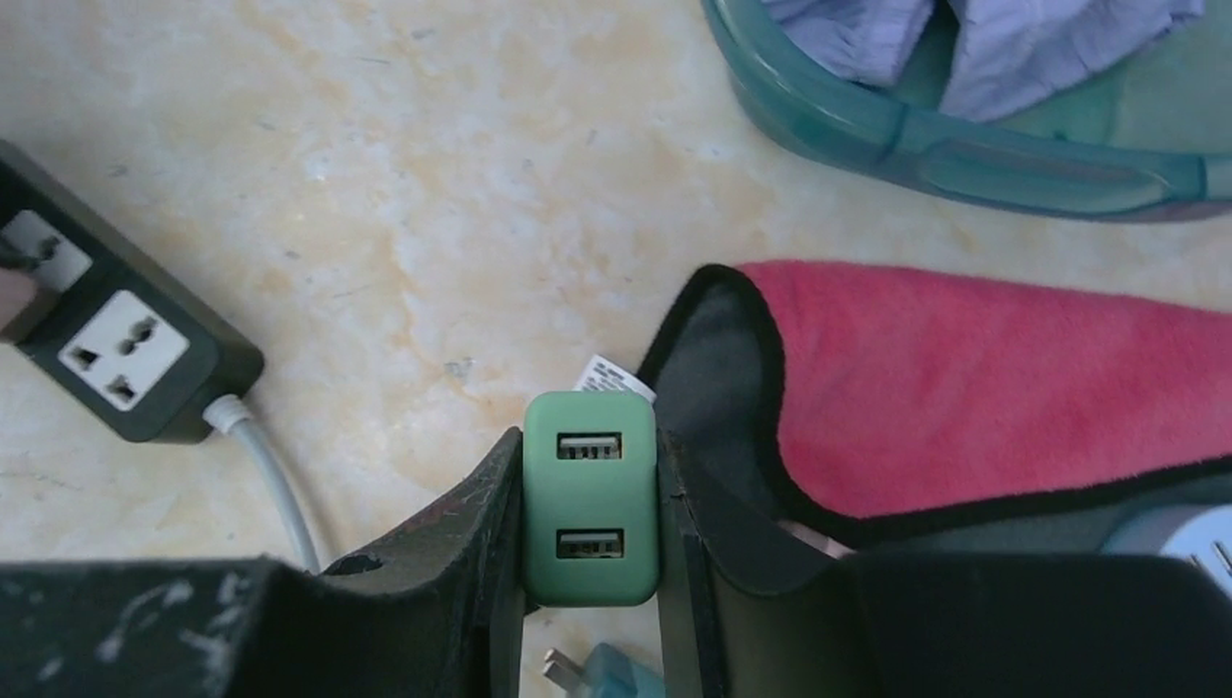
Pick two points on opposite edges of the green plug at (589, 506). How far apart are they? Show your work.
Actual span: about 3.8 cm
Opposite edges: (588, 392), (591, 606)
Span in the image = sqrt((591 - 588)^2 + (606 - 392)^2) = 214 px
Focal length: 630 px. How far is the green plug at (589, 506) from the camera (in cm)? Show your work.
Depth = focal length * actual span / span in the image = 630 * 3.8 / 214 = 11.2 cm
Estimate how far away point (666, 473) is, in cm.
11.2
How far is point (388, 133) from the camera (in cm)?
27.7
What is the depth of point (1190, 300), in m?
0.284
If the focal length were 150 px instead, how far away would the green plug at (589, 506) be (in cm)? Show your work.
Depth = focal length * actual span / span in the image = 150 * 3.8 / 214 = 2.7 cm
